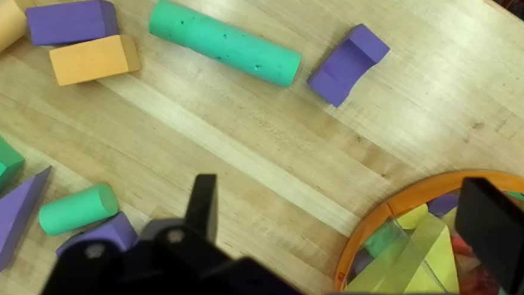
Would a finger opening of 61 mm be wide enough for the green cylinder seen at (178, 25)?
yes
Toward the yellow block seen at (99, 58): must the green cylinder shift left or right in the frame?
left
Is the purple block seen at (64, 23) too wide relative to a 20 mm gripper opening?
yes
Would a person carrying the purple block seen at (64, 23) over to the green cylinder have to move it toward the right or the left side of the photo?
right
